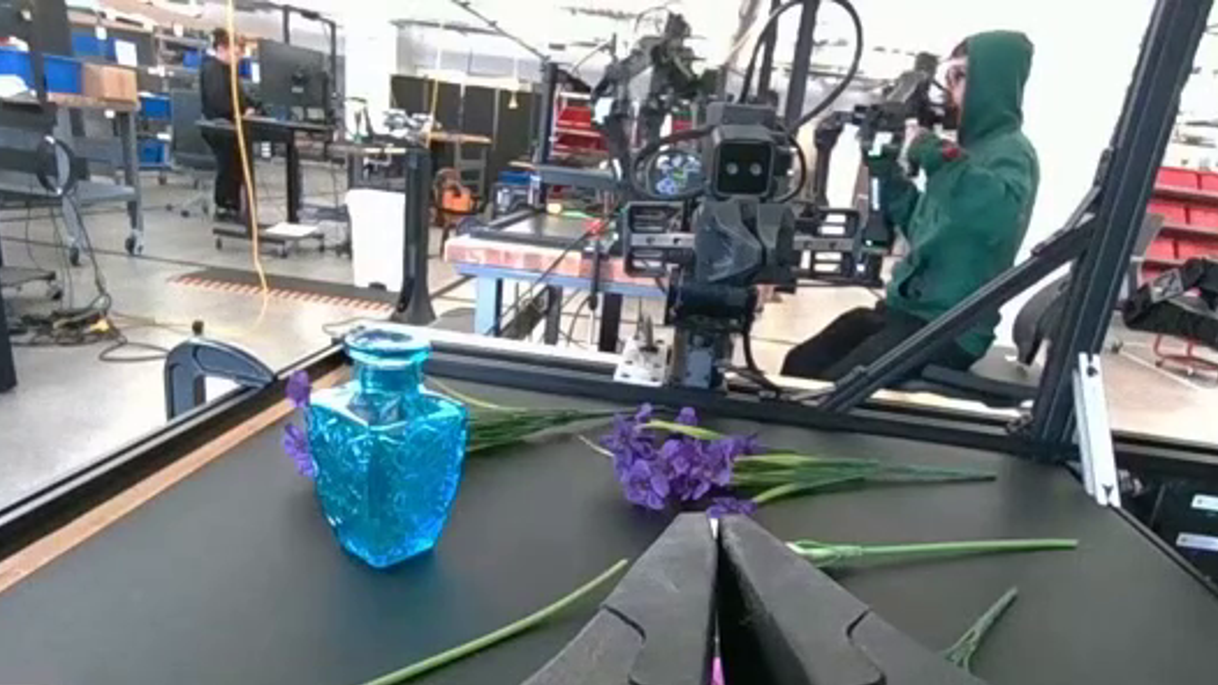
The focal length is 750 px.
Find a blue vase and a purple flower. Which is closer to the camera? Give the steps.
Blue vase: pixel (385, 429), depth: about 41.8 cm
Purple flower: pixel (288, 438), depth: about 49.1 cm
Comparison: 41.8 < 49.1
Answer: blue vase
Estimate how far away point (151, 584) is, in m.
0.41
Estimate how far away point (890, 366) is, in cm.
80.0
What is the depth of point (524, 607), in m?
0.43
